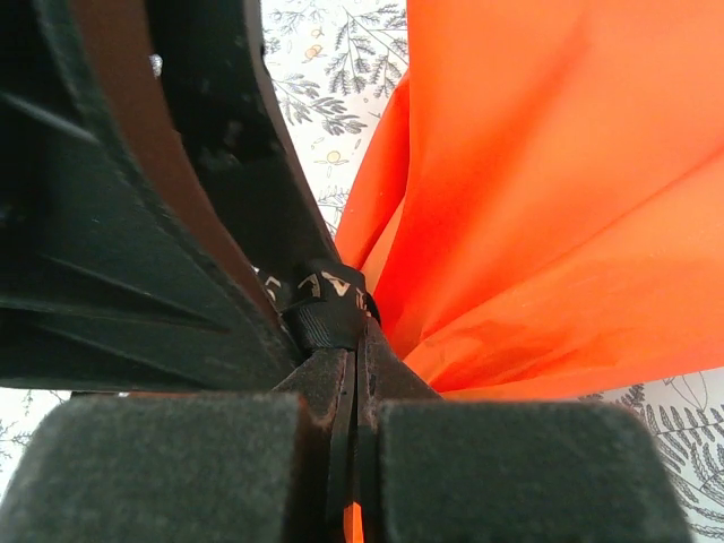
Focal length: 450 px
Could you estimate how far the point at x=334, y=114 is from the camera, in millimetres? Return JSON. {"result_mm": 314}
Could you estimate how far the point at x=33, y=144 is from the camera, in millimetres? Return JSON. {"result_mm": 75}
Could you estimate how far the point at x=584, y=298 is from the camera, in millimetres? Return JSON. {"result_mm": 178}
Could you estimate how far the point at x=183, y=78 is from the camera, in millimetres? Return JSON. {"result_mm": 124}
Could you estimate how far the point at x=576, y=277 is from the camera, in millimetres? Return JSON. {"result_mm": 182}
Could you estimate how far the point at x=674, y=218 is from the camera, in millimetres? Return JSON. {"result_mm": 187}
